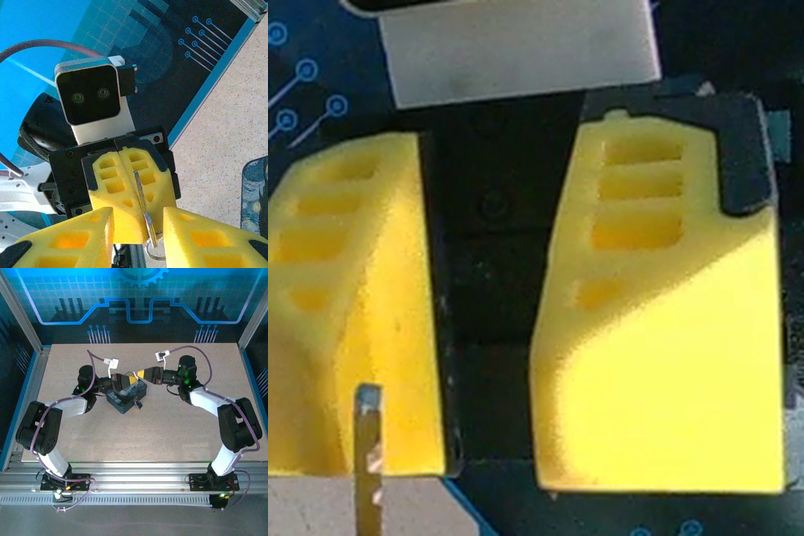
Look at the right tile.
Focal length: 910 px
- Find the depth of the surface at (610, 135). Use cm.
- 13.9 cm
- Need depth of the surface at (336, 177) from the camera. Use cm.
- 13.9 cm
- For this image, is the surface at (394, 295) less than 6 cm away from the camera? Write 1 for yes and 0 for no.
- 0
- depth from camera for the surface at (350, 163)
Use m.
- 0.141 m
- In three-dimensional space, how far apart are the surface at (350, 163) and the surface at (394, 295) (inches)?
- 1.1 in
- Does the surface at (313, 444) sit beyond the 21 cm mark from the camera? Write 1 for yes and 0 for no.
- 0
